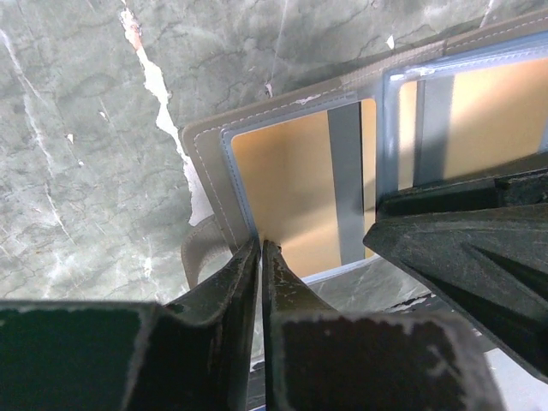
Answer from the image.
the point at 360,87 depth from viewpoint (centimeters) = 12
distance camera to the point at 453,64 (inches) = 5
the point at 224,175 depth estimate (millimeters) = 126
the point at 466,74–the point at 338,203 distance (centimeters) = 7
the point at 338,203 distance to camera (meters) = 0.14
